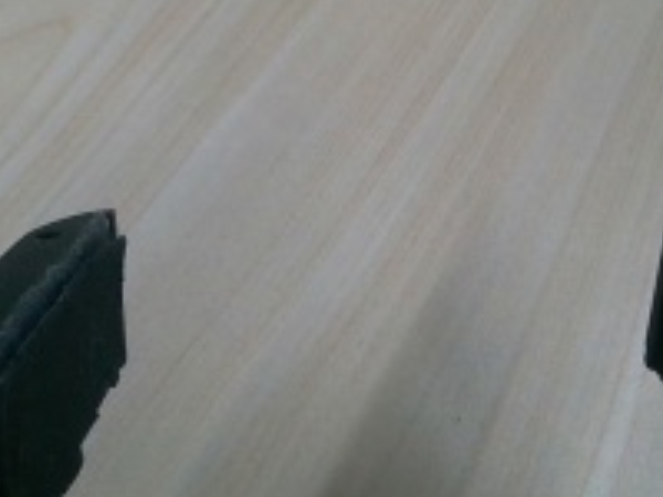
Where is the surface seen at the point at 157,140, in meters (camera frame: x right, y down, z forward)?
(-0.040, -0.025, 0.164)

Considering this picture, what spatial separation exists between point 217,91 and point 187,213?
0.034 m

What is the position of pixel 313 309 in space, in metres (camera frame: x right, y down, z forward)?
(-0.004, 0.013, 0.151)

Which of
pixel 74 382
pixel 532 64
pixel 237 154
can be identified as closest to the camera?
pixel 74 382

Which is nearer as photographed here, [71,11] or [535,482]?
[535,482]

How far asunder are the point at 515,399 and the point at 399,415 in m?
0.024

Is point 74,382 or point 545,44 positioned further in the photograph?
point 545,44

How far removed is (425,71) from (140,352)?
0.320 feet

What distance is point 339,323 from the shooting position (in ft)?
0.492

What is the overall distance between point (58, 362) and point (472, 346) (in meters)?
0.096

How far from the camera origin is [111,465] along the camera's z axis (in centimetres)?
13.3

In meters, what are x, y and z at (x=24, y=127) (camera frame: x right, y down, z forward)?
(-0.070, -0.028, 0.162)

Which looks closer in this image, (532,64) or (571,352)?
(571,352)

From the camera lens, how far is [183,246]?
154mm

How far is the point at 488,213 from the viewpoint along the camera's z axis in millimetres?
165

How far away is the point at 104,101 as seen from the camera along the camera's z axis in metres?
0.167

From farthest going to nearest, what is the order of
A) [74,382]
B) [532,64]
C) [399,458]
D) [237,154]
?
[532,64] → [237,154] → [399,458] → [74,382]

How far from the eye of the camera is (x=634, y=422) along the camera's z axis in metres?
0.148

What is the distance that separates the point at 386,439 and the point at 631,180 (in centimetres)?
8.8

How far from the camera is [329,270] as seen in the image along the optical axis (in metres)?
0.155

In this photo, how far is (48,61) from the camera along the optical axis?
0.558 feet

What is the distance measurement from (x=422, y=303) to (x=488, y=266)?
0.059 feet

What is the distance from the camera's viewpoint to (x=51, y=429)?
74 mm
